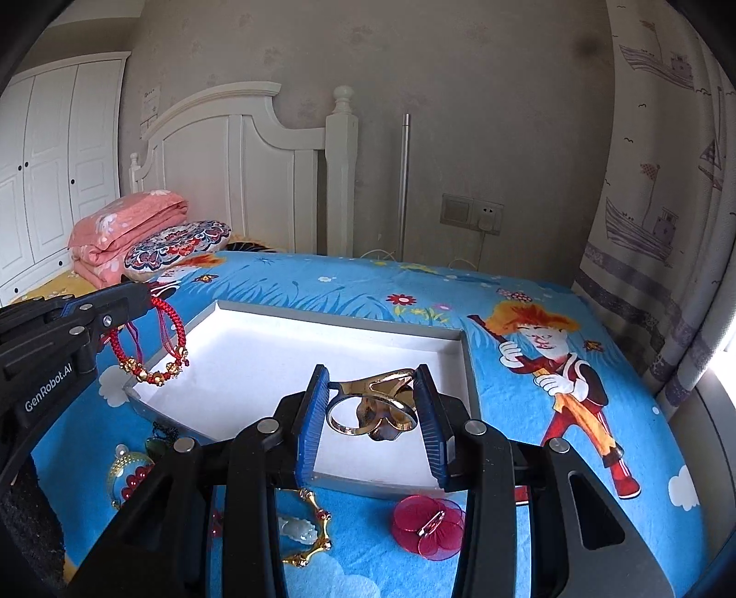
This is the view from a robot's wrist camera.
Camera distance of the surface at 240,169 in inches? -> 34.8 in
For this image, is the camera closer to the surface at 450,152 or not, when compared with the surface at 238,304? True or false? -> false
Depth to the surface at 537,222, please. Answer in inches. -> 26.3 in
